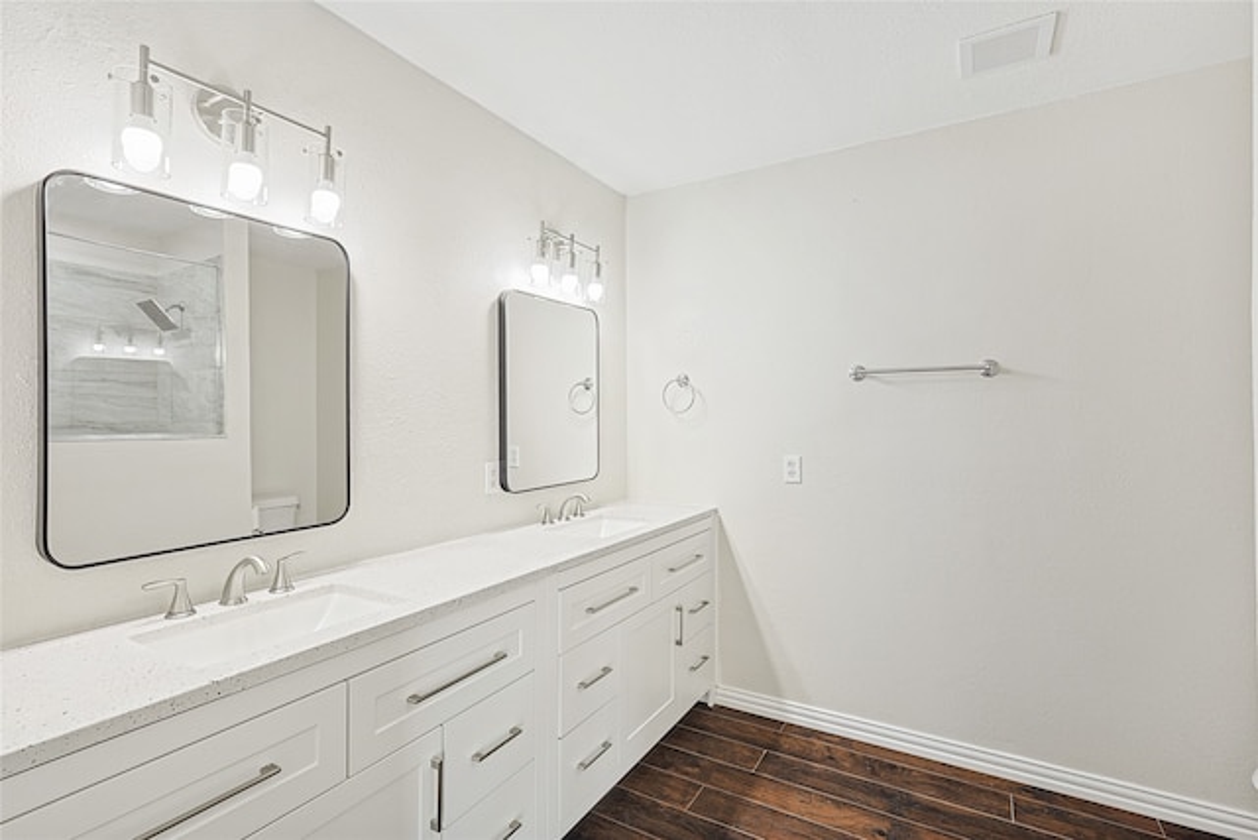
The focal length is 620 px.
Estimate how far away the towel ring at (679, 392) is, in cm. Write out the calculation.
Edge pixels: (680, 373), (680, 416)
Real size ≈ 20.2 cm
Size in pixels = 416 - 373 = 43 px
Distance = focal length × real size / size in pixels = 620 × 20.2 / 43 = 291.3 cm
